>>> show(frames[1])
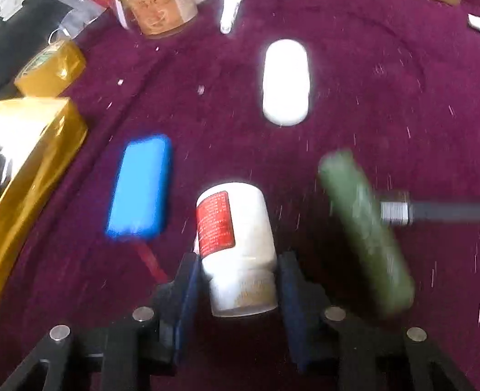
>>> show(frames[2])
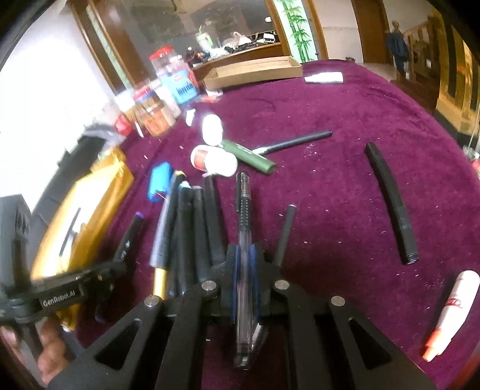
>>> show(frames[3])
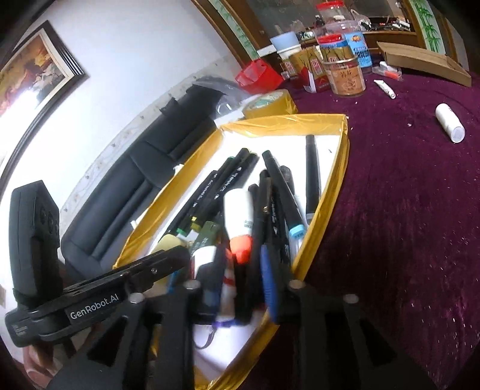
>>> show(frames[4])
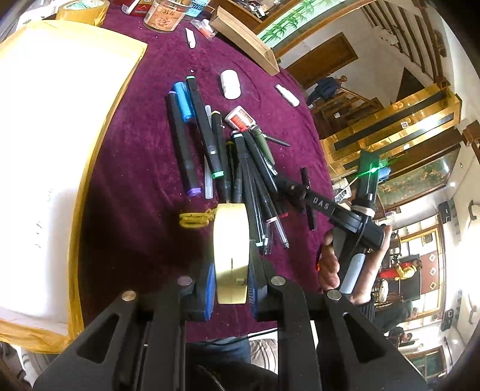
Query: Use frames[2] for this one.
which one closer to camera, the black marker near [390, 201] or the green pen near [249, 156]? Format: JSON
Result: {"answer": "black marker"}
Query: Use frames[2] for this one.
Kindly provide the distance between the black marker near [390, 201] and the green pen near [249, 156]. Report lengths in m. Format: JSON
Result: {"answer_m": 0.163}
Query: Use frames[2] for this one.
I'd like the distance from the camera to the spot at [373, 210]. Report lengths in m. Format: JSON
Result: {"answer_m": 0.138}
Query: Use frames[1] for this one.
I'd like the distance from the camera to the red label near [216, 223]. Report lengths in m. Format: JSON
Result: {"answer_m": 0.118}
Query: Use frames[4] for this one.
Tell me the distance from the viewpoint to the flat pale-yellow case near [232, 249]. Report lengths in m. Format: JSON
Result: {"answer_m": 0.097}
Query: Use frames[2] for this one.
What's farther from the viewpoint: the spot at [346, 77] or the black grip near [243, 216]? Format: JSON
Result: {"answer": "spot at [346, 77]"}
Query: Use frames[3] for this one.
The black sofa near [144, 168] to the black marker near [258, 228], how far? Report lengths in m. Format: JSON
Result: {"answer_m": 1.033}
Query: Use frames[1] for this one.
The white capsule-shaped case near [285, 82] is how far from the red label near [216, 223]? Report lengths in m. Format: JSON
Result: {"answer_m": 0.111}
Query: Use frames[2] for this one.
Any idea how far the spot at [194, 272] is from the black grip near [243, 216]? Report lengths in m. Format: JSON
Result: {"answer_m": 0.063}
